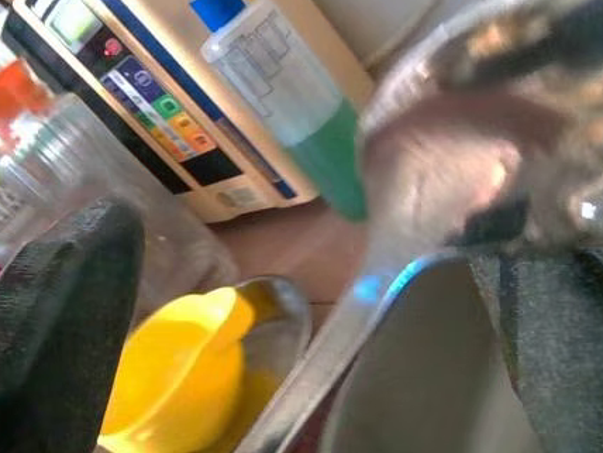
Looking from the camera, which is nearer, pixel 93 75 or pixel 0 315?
pixel 0 315

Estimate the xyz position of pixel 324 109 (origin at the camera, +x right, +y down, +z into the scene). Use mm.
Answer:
(15, -79, 377)

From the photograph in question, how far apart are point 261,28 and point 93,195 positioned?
0.615 feet

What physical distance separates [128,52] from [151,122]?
0.070 metres

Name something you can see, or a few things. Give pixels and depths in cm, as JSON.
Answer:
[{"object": "cream appliance", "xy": [165, 86], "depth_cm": 42.0}, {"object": "yellow bowl", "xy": [181, 377], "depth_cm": 31.9}]

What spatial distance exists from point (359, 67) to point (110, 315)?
0.455 m

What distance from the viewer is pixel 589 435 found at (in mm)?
73

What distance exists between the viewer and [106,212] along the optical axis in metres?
0.089

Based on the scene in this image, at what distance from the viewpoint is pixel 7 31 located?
48.3 cm

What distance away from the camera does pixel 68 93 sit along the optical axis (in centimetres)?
41.8

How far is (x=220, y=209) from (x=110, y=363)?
0.442 metres

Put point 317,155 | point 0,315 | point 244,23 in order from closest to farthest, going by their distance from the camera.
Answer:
point 0,315 < point 244,23 < point 317,155

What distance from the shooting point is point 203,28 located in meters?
0.390

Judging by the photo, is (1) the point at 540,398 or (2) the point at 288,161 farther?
(2) the point at 288,161

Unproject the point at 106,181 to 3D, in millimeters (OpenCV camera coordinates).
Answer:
(-152, -35, 429)

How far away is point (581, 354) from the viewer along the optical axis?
2.88 inches

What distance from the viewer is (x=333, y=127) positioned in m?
0.382

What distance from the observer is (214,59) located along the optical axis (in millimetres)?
364
